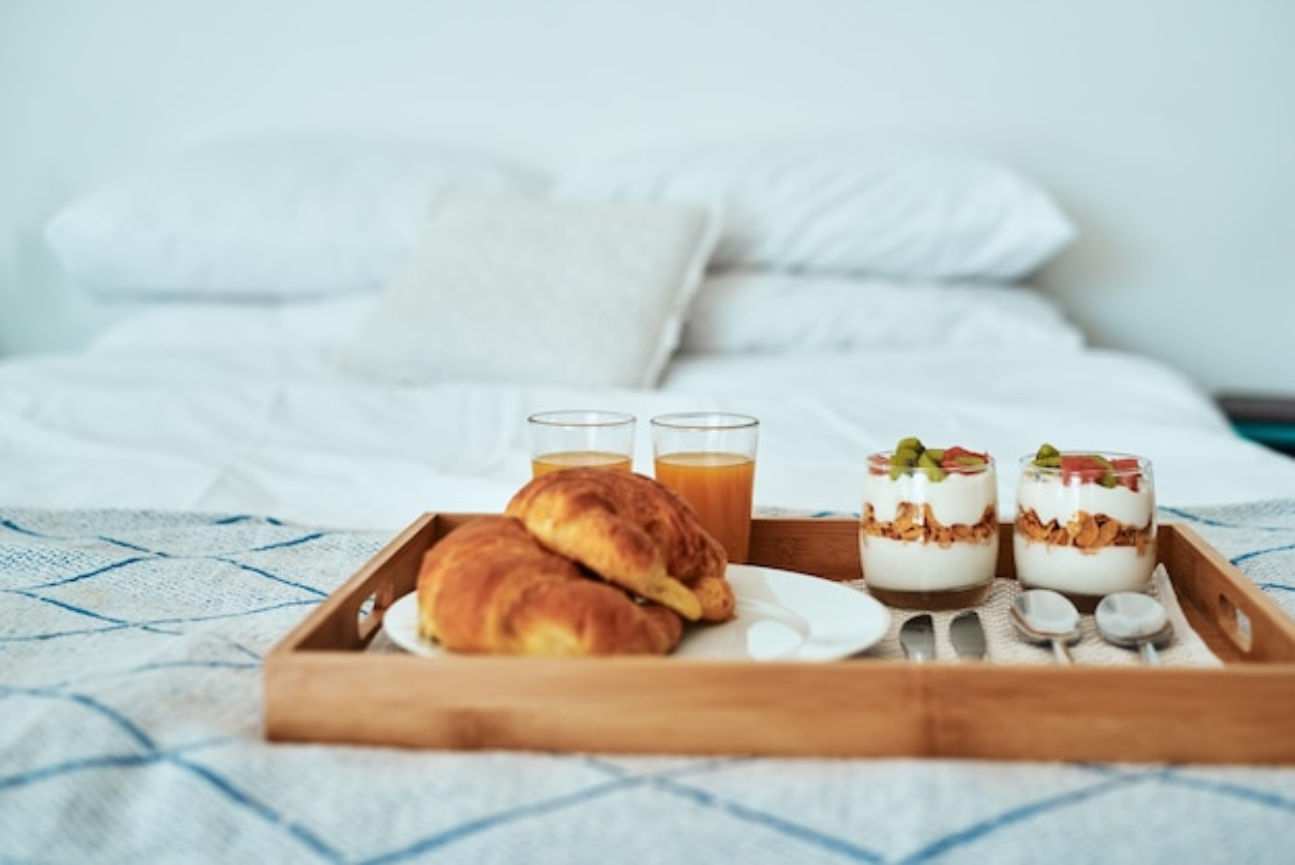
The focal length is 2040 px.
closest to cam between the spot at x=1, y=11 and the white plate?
white plate
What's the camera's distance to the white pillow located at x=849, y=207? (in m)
2.36
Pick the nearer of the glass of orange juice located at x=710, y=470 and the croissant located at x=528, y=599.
croissant
